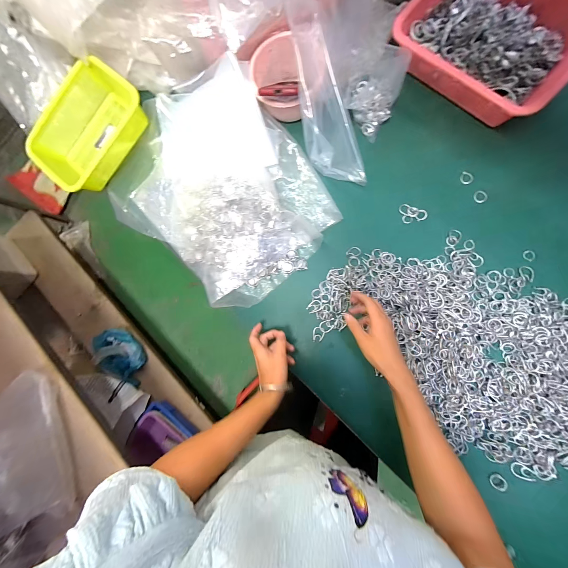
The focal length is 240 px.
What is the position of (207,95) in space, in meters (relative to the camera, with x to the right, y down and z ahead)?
(-0.169, -0.417, 0.531)

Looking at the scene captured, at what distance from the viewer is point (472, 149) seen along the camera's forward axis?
19.66 inches

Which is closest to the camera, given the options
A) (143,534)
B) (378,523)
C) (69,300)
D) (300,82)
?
(143,534)

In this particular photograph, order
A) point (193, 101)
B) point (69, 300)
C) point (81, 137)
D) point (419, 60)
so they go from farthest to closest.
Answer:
point (69, 300) > point (81, 137) > point (193, 101) > point (419, 60)

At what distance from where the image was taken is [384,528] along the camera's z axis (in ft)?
0.65

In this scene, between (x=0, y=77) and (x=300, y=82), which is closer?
(x=300, y=82)

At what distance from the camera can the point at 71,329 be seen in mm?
1121

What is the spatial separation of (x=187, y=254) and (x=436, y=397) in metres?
0.57

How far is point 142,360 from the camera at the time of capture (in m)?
1.07

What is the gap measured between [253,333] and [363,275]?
0.809 ft

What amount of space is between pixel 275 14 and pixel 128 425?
4.472ft

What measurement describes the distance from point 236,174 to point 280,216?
0.494 ft

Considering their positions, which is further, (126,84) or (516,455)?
(126,84)

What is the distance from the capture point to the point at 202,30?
44.0 cm

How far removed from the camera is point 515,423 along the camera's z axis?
427 mm

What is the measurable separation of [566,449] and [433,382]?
0.773ft

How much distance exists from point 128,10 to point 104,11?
0.05m

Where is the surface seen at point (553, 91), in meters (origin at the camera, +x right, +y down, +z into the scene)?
(0.462, -0.331, 0.414)

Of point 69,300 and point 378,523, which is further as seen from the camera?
point 69,300

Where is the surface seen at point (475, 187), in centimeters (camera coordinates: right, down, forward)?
(38.8, -19.6, 48.9)

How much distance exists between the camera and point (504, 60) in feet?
1.48

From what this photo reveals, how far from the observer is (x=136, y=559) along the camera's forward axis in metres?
0.14

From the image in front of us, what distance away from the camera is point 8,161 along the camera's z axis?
1.48 metres
